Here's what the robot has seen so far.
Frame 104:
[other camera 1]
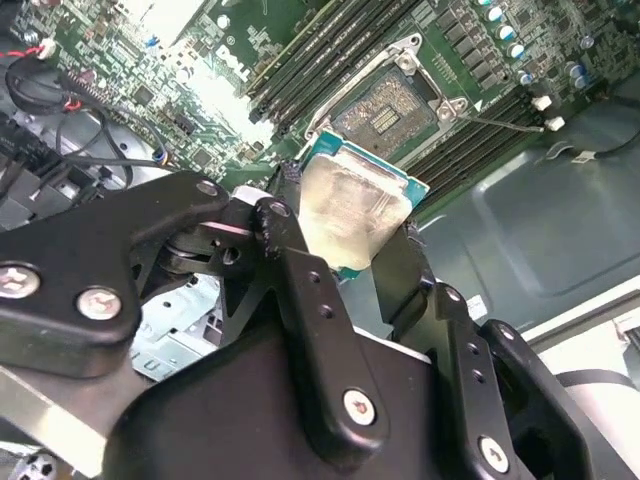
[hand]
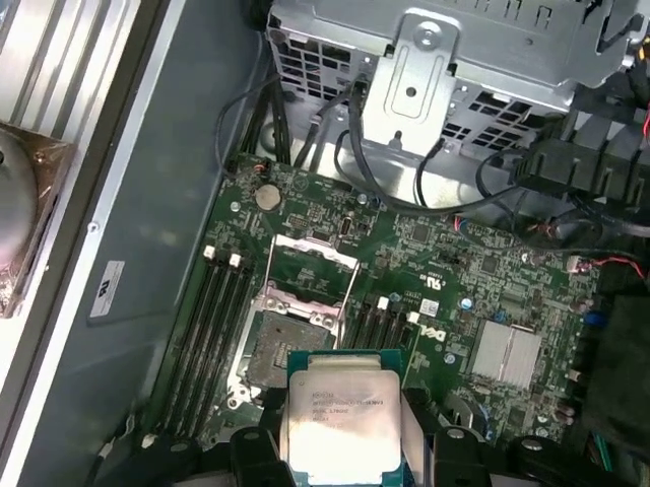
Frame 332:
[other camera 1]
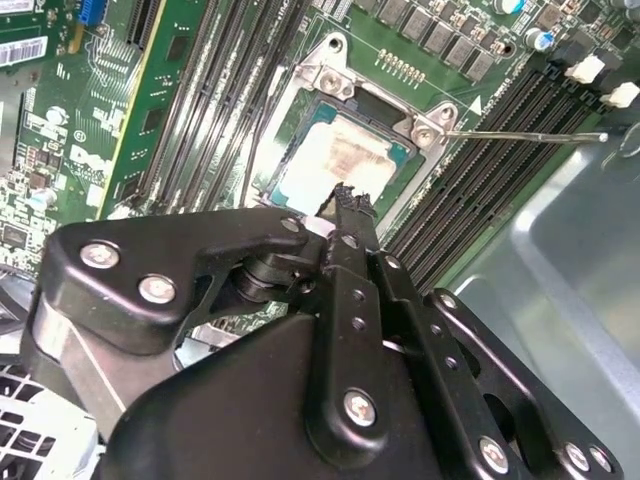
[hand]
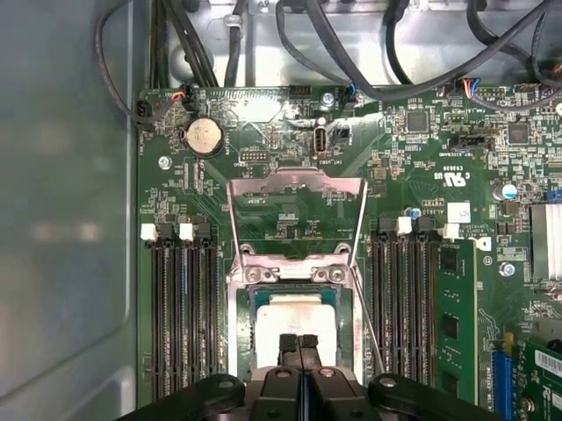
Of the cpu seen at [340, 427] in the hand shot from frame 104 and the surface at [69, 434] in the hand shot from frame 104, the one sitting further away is the surface at [69, 434] in the hand shot from frame 104.
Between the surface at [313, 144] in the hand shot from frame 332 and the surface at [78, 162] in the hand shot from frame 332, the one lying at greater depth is the surface at [313, 144] in the hand shot from frame 332.
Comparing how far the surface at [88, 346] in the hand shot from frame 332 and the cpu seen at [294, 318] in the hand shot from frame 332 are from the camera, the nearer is the surface at [88, 346] in the hand shot from frame 332.
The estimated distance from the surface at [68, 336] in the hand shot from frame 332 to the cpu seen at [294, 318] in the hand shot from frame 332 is 4.2 in.
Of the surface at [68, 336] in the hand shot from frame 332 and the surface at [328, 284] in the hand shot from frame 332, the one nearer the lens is the surface at [68, 336] in the hand shot from frame 332.
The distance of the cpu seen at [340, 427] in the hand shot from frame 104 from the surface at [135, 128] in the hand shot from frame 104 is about 5.9 in.
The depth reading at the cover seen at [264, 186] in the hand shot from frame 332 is 7.7 in.
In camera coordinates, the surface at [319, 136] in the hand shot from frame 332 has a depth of 7.4 in.
